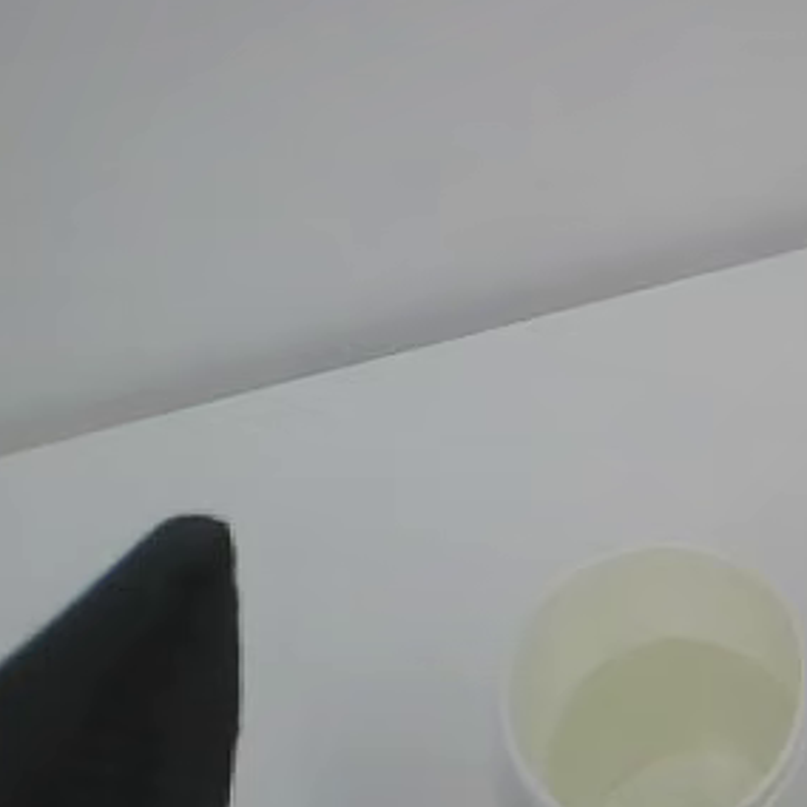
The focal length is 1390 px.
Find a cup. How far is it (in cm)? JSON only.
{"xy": [654, 714], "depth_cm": 34.4}
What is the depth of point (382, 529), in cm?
47.7
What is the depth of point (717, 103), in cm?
52.8
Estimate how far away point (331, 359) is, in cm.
57.8
